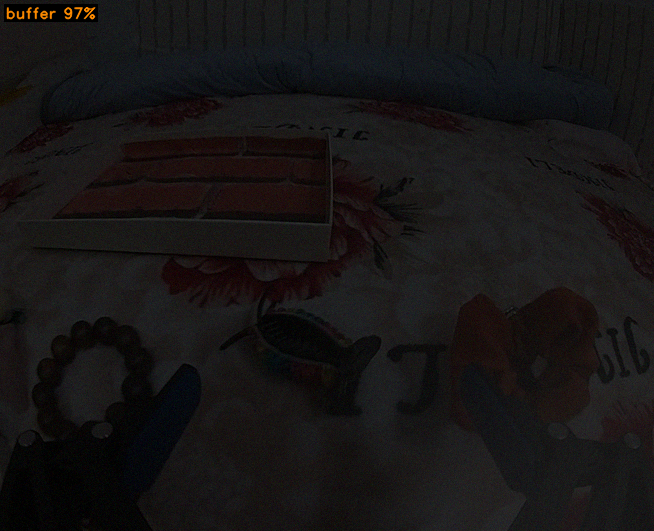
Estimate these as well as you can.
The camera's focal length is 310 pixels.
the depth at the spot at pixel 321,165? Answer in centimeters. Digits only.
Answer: 37.8
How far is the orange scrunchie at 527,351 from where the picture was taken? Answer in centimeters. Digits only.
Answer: 13.6
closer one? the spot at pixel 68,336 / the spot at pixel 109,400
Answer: spot at pixel 109,400
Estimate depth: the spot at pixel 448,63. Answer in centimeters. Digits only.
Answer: 71.5
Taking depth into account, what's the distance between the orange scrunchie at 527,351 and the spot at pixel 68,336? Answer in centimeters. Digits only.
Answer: 29.2
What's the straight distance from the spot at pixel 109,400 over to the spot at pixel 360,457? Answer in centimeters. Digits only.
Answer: 14.1
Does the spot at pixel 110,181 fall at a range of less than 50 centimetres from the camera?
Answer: yes
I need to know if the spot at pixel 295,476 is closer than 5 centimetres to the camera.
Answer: no
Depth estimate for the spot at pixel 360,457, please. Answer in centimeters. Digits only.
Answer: 12.7
